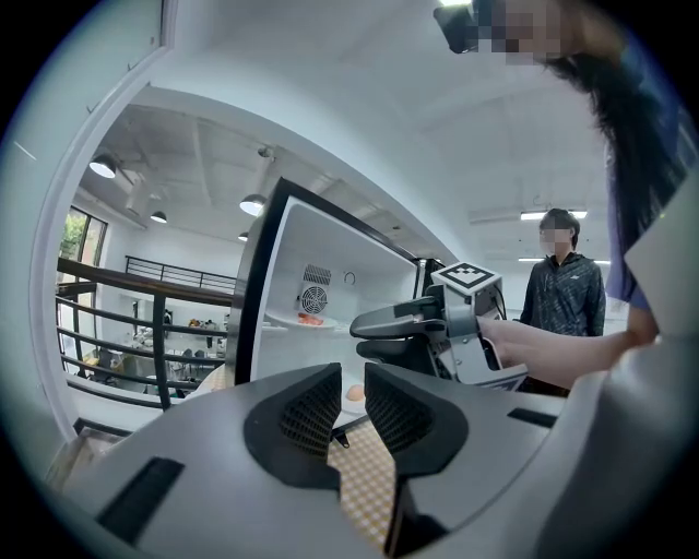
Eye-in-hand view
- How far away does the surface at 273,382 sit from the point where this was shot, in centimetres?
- Roughly 6.9cm
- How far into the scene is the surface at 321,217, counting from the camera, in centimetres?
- Roughly 25.7cm
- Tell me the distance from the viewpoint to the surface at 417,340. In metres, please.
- Roughly 0.178m
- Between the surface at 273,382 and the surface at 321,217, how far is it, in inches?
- Roughly 9.6in
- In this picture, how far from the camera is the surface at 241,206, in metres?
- Roughly 2.217m
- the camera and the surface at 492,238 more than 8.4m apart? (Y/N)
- N
